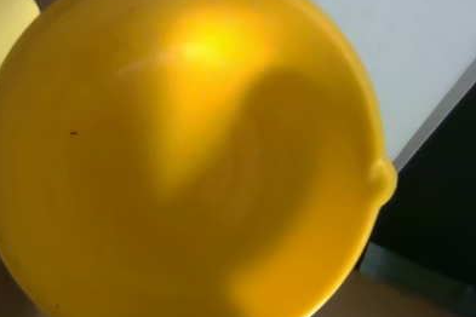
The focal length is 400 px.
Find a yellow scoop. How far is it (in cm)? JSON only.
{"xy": [179, 177], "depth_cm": 8.7}
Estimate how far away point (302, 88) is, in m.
0.084
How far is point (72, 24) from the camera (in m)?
0.077
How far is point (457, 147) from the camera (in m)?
1.038
